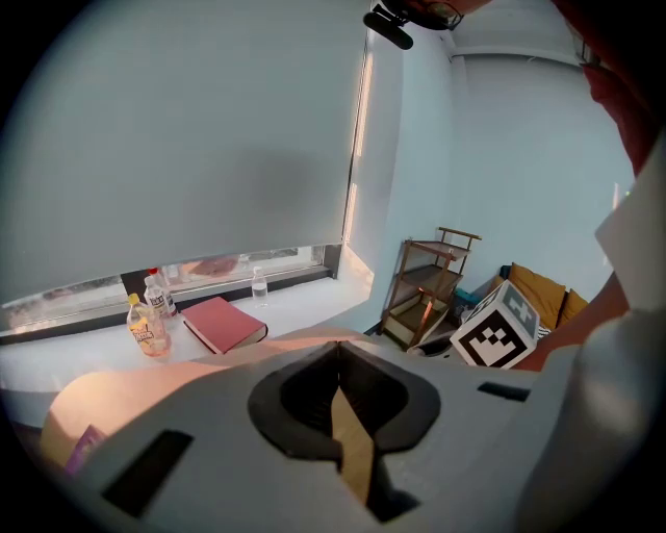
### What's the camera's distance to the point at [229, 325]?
Around 43.1 cm

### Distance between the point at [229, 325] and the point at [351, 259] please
Around 63.4 cm

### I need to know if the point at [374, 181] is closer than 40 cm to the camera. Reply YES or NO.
NO

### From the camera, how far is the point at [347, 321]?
Around 72.5 cm

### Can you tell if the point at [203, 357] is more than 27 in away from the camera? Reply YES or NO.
NO

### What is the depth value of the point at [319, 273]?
Around 92.8 cm

